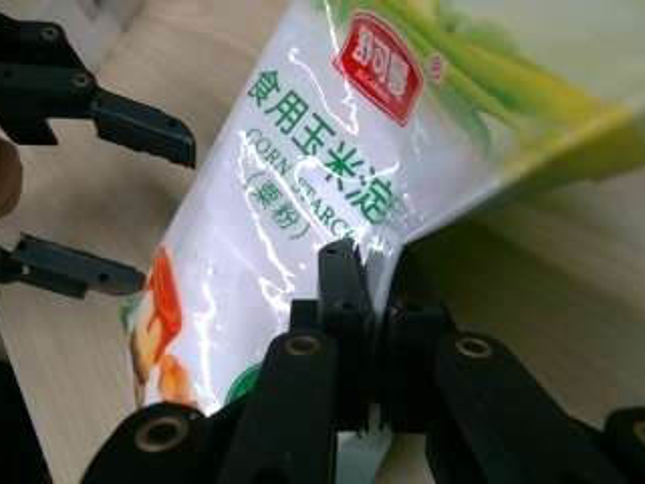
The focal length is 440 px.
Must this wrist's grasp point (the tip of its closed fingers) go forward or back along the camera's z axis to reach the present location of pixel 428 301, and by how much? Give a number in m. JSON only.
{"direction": "back", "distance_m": 0.036}

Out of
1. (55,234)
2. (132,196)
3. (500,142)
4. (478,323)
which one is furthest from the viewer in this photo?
(55,234)

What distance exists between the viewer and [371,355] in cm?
7.7

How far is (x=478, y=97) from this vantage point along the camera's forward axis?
8.6cm

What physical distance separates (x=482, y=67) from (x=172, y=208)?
0.181 meters

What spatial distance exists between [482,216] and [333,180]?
0.076 meters

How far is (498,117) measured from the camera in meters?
0.085

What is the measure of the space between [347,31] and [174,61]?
0.683ft

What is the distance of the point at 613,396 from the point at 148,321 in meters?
0.126

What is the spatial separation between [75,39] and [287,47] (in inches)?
10.27

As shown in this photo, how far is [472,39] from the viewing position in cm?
8.7

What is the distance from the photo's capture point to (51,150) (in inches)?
12.23

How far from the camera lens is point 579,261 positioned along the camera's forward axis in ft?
0.432

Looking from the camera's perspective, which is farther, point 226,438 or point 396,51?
point 396,51

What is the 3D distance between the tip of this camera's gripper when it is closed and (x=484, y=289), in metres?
0.054

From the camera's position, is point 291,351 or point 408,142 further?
point 408,142

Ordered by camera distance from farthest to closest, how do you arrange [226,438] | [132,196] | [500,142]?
[132,196]
[500,142]
[226,438]

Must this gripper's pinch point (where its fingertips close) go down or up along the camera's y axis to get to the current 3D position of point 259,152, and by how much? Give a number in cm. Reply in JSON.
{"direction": "up", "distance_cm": 2.9}

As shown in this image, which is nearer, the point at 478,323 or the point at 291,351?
the point at 291,351

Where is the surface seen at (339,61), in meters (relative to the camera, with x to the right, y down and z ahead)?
(0.004, -0.042, 0.101)

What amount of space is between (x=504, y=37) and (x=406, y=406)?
7.2cm

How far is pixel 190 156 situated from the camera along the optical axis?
172 mm

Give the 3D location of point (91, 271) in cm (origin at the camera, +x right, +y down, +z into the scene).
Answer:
(-7.5, 1.0, 14.1)

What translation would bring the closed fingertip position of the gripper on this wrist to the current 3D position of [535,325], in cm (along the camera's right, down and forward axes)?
(5.6, 1.7, 2.0)

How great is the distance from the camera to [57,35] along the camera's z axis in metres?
0.162

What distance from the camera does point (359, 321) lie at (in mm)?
72

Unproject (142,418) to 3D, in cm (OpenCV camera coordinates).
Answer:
(-2.2, 2.2, 5.4)
